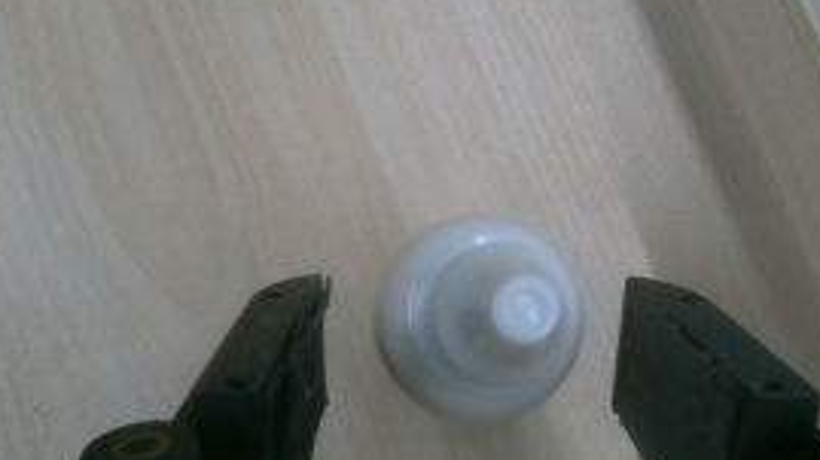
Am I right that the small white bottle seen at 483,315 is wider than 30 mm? yes
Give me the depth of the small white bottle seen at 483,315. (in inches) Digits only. 5.1
